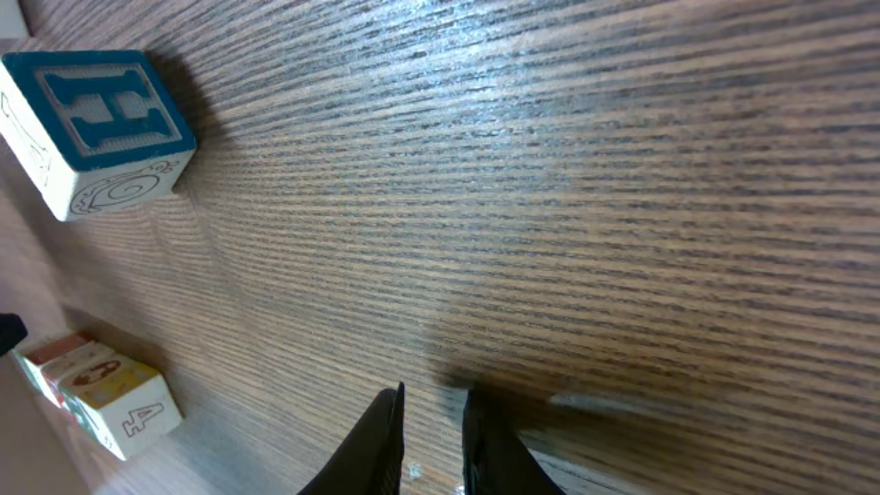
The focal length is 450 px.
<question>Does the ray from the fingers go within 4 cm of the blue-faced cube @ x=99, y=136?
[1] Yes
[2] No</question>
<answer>2</answer>
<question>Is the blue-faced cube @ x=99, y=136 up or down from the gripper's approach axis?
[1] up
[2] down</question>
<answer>1</answer>
